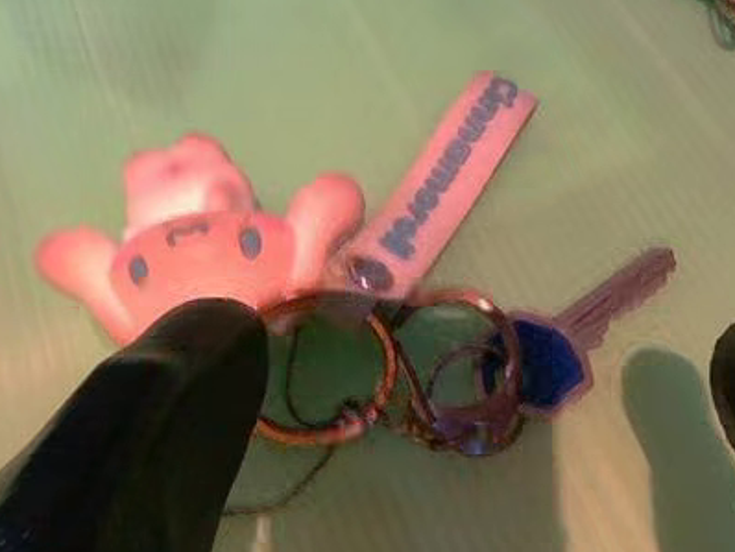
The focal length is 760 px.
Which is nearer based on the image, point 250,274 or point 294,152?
point 250,274

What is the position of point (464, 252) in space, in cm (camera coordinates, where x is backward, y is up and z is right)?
(-15.7, 0.5, 2.1)

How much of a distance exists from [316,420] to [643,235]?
0.263ft

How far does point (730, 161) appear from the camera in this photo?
0.552 feet

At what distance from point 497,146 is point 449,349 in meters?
0.045

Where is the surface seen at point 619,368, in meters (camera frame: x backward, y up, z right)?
(-0.142, -0.018, 0.049)

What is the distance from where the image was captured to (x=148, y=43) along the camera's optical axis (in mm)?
191

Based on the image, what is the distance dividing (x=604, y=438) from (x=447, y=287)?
0.043m

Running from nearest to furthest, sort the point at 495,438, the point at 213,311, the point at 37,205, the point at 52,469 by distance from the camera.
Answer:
1. the point at 52,469
2. the point at 213,311
3. the point at 495,438
4. the point at 37,205

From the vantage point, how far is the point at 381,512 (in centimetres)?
13.1

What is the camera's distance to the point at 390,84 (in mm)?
181

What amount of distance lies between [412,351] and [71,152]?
9.2 centimetres

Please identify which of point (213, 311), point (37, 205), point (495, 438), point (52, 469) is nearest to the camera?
point (52, 469)

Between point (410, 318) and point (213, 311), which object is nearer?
point (213, 311)

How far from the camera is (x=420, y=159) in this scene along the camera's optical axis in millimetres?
155

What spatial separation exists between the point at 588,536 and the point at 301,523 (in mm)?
50

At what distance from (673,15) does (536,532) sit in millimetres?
140

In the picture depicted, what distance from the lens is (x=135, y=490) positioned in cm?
6.6

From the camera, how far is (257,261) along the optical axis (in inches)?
5.19

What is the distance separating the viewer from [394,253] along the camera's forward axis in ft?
0.471

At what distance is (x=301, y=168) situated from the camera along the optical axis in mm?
169

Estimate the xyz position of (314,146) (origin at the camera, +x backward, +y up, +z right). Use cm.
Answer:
(-17.2, 2.9, -1.1)

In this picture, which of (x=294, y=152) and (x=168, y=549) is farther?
(x=294, y=152)
